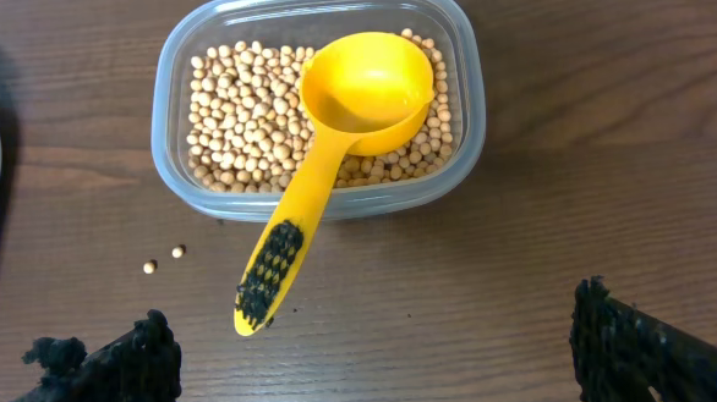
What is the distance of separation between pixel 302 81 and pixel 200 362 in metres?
0.17

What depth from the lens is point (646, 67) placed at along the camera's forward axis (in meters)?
0.26

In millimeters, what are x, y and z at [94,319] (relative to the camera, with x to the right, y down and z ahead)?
(-164, 74, 246)

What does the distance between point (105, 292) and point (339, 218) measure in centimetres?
17.3

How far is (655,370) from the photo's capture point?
0.07 metres

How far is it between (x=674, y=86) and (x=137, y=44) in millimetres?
372

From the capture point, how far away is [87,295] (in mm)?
250

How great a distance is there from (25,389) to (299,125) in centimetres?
23.2

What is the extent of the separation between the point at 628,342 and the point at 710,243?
0.22 meters

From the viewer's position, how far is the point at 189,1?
0.971 ft

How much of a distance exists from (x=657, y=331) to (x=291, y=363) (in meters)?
0.20

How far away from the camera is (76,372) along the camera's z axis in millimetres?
71

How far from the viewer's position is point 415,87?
0.20 meters

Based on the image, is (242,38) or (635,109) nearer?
(242,38)

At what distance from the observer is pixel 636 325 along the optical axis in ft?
0.23

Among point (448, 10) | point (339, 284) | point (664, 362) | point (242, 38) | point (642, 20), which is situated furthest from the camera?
point (642, 20)

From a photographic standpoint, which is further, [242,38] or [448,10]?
[242,38]

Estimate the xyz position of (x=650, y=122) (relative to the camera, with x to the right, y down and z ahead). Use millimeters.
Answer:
(185, -50, 248)

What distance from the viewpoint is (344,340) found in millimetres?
232

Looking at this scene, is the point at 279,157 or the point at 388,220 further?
the point at 388,220

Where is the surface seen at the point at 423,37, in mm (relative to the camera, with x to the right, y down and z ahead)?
(35, -88, 211)

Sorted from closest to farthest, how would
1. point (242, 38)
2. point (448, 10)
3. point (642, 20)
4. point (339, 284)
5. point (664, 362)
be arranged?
point (664, 362) < point (448, 10) < point (242, 38) < point (339, 284) < point (642, 20)

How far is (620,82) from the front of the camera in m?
0.26
